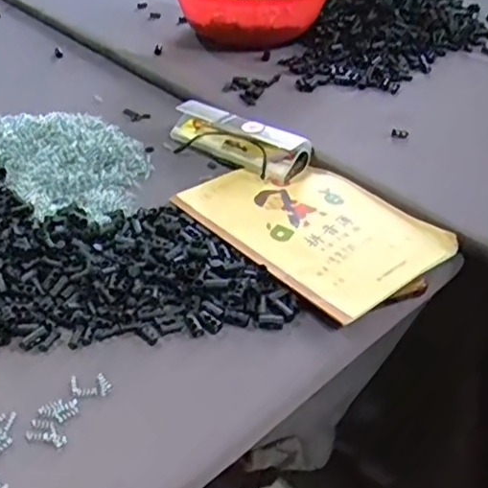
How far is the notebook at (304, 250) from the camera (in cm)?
52.5
